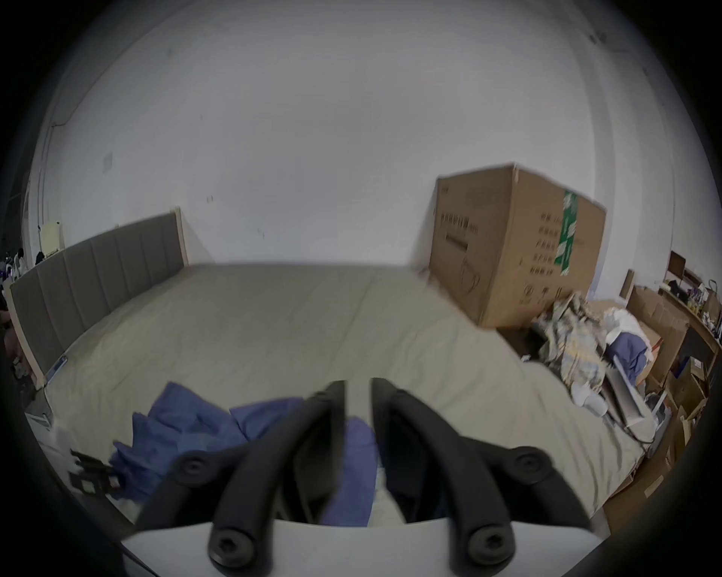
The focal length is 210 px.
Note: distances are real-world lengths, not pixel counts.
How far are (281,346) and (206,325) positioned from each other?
27.0 cm

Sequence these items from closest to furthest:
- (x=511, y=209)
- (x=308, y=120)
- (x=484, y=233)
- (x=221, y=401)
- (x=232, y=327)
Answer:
(x=221, y=401), (x=511, y=209), (x=232, y=327), (x=484, y=233), (x=308, y=120)

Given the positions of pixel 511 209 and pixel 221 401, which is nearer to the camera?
pixel 221 401

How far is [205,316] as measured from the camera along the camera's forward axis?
561 millimetres

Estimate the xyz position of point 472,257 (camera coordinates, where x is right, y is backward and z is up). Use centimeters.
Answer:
(37.7, -65.6, 10.8)

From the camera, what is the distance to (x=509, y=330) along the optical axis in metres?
0.572

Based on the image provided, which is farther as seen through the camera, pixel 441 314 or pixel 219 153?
pixel 219 153

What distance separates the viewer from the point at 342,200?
0.997m

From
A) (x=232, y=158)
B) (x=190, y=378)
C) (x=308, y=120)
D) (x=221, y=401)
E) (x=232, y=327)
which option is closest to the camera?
(x=221, y=401)

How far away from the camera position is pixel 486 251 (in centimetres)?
57.0

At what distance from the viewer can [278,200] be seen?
988mm

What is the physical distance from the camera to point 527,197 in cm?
42.2

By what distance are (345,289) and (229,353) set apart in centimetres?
47.3

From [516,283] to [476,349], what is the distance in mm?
234

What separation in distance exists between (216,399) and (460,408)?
1.522 feet

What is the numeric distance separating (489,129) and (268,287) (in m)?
1.358

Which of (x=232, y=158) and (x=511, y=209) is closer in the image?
(x=511, y=209)

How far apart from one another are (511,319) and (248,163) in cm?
135.0

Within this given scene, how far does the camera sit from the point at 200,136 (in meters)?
0.793

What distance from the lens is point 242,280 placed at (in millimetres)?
845

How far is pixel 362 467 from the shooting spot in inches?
9.36

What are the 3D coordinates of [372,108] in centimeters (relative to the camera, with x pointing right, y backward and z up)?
(5.6, -79.7, 87.7)

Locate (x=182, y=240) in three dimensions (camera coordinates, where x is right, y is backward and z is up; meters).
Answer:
(-1.128, -1.015, 0.308)
